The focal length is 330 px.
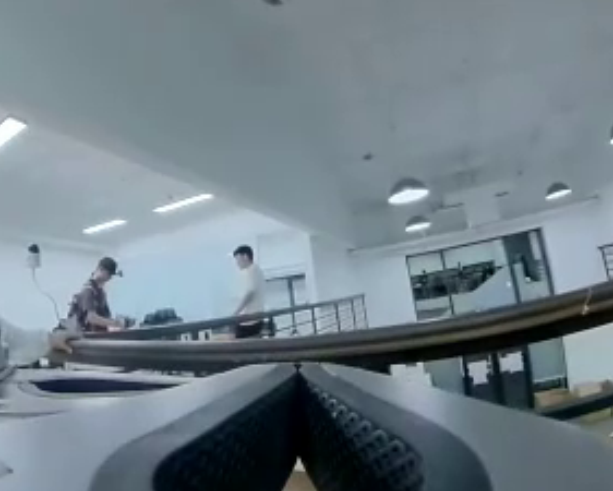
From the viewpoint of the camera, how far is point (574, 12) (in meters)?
2.43

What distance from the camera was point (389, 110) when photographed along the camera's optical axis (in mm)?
4036

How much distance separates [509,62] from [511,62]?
0.088 ft

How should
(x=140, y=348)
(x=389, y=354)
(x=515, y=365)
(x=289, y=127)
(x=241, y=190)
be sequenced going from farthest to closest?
(x=515, y=365) → (x=289, y=127) → (x=241, y=190) → (x=140, y=348) → (x=389, y=354)

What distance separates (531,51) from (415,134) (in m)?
1.99

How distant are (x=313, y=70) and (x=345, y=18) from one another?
71.6 cm

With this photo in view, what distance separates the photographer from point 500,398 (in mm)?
6683

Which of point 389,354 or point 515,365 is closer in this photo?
point 389,354

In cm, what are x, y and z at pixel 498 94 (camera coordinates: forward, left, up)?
(382.8, -264.4, 198.5)

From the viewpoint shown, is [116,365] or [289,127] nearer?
[116,365]

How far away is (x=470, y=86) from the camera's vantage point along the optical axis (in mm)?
3653

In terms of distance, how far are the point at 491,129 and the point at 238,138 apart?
402.2cm

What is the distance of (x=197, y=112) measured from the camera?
2537 mm

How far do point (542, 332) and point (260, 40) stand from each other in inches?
121.11

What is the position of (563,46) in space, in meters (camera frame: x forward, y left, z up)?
(2.940, -3.151, 2.288)

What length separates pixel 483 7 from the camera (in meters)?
2.48

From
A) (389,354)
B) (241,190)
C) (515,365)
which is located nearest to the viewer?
(389,354)

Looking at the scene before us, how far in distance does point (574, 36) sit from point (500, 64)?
0.99 meters

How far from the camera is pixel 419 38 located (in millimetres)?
2866

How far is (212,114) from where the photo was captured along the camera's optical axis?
8.945 ft

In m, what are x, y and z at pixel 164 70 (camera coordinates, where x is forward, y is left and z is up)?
(2.189, 1.101, 1.317)

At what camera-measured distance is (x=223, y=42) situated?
8.614ft
